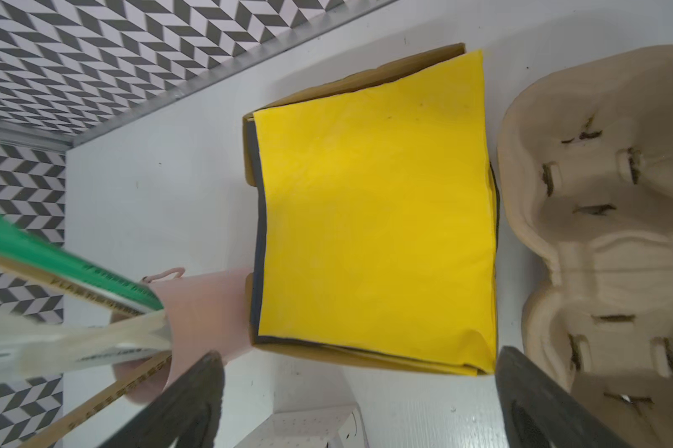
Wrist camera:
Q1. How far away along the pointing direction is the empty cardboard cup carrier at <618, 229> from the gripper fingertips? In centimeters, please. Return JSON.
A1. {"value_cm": 6.5}

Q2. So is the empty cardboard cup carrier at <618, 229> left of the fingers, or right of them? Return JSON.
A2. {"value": "right"}

